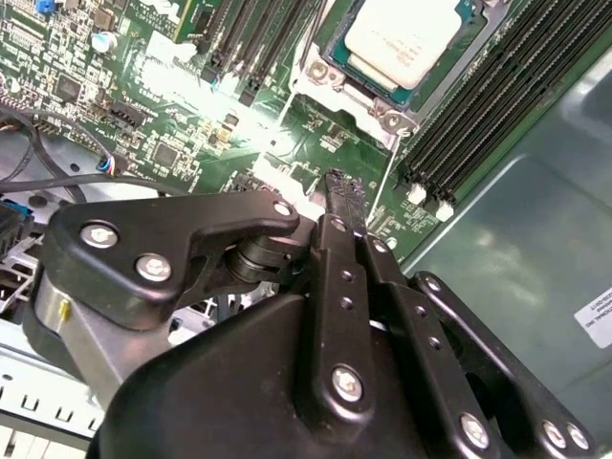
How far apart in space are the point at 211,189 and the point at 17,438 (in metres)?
0.423

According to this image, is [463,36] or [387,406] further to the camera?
[463,36]

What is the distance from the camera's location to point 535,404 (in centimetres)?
8.6

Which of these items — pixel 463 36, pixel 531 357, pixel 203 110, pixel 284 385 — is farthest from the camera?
pixel 203 110

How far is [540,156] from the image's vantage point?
192 mm

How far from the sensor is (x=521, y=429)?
0.265 ft

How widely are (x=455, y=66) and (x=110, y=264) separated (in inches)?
7.26

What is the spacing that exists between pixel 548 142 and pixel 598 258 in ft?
0.248

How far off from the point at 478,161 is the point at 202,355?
0.648 ft

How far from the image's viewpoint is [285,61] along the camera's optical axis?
18.9cm

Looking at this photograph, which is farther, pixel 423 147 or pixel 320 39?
pixel 423 147

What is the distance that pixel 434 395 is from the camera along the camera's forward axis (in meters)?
0.069

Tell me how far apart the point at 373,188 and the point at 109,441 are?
19.7cm

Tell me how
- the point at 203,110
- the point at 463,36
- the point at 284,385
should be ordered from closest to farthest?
the point at 284,385 < the point at 463,36 < the point at 203,110

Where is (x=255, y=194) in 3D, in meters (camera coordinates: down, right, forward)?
(-0.010, -0.015, 0.115)

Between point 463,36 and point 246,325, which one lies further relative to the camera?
point 463,36

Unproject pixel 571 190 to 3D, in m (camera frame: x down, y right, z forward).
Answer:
(-0.016, 0.118, 0.166)

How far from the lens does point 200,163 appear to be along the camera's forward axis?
22.0 cm

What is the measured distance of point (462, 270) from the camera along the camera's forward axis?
0.204 metres

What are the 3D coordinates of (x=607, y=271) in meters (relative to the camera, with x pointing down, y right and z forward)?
(0.016, 0.110, 0.136)

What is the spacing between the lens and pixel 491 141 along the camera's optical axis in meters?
0.206

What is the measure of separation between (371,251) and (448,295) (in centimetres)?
2.7

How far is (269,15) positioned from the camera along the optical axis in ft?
0.578
